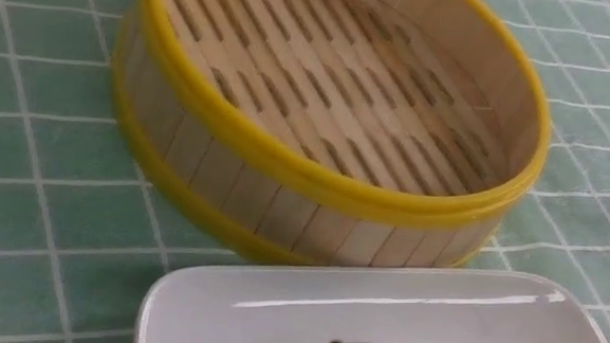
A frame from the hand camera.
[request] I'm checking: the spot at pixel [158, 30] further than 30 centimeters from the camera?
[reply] Yes
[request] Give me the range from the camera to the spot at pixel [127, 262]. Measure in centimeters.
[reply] About 40.7 centimeters
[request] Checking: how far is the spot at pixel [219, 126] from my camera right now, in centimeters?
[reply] About 40.1 centimeters
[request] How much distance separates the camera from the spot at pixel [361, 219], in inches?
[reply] About 16.4 inches
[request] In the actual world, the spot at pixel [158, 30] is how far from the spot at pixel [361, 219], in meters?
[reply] About 0.122 meters
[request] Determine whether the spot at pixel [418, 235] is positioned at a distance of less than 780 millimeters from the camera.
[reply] Yes
